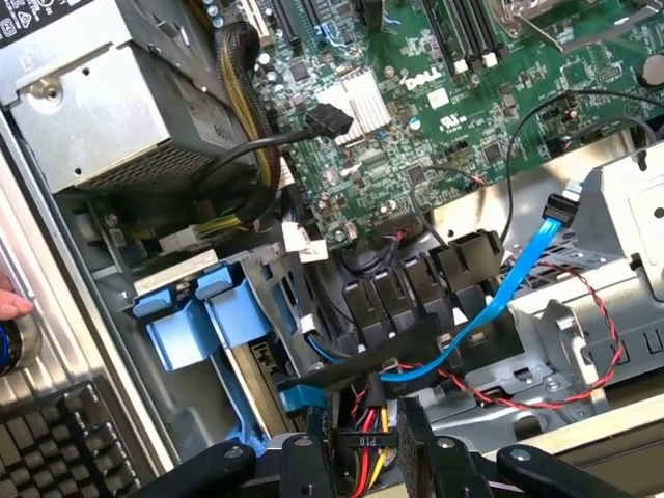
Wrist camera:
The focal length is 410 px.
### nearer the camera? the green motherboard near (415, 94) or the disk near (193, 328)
The disk.

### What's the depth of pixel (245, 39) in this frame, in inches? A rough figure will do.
9in.

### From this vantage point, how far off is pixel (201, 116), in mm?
230mm.

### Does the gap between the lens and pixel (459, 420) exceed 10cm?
Yes.

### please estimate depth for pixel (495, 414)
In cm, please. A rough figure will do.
22cm.

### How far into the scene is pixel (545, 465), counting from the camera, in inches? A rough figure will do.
3in.

